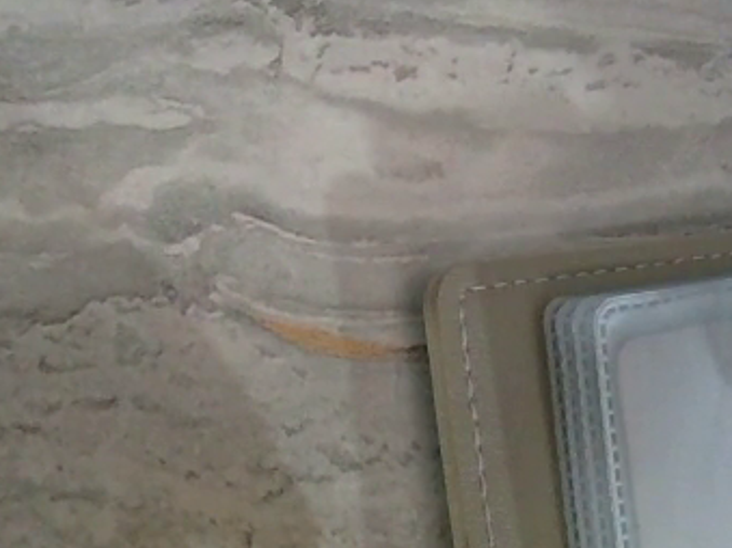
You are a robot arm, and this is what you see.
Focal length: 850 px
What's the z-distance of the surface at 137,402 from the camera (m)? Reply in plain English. About 0.091 m.
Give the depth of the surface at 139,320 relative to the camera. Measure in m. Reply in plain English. Looks like 0.092 m.
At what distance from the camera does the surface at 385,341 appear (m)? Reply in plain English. Around 0.102 m.
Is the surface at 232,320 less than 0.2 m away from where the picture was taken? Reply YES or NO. YES
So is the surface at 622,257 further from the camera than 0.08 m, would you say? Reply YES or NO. YES
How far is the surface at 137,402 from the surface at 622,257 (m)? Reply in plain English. That's roughly 0.066 m.
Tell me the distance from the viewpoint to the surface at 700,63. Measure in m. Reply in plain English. The depth is 0.123 m.
